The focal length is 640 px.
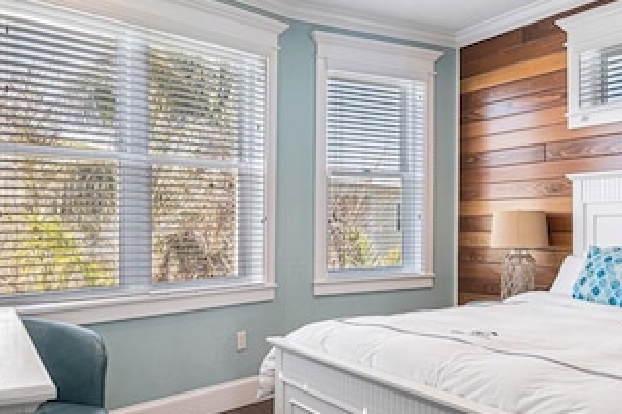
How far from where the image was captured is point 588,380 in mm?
1713

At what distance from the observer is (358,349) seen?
251 centimetres

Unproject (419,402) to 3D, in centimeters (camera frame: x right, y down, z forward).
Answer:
(37, 66, 208)

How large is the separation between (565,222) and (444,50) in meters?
1.86

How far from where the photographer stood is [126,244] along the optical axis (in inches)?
148

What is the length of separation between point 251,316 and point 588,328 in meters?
2.36

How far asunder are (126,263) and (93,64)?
1106 mm

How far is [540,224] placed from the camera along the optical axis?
4.13m

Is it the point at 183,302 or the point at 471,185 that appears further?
the point at 471,185

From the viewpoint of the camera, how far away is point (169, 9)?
394 centimetres

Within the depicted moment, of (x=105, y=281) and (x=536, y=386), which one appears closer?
(x=536, y=386)

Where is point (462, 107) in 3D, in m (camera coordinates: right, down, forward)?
(1.27, -0.82, 5.17)

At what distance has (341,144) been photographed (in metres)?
4.80

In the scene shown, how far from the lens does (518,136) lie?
460 centimetres

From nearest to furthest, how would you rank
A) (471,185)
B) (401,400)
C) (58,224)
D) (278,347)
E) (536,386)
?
(536,386) < (401,400) < (278,347) < (58,224) < (471,185)

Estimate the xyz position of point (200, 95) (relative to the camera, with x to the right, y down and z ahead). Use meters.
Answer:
(-0.66, -0.69, 4.10)

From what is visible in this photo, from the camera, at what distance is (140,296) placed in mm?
3737

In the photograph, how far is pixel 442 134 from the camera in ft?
17.1

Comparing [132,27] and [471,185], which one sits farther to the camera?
[471,185]

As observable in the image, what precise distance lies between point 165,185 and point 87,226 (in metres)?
0.52

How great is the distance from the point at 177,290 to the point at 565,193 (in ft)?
8.59

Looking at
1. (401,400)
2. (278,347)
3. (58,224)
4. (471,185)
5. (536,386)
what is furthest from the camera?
(471,185)

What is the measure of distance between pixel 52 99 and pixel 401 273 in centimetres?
276
